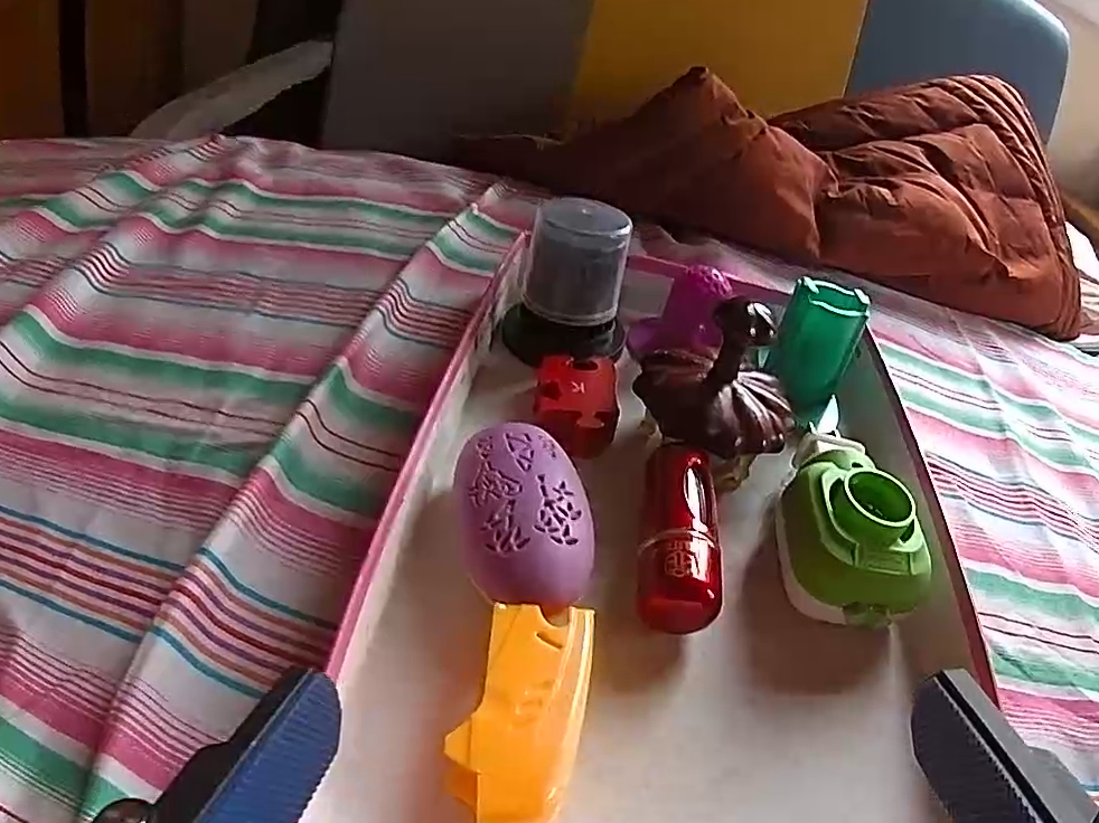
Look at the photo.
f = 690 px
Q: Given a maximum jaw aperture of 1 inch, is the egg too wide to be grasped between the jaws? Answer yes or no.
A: yes
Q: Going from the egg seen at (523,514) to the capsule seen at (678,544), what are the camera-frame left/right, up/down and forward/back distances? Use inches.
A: 1.8 right, 0.4 down and 0.5 forward
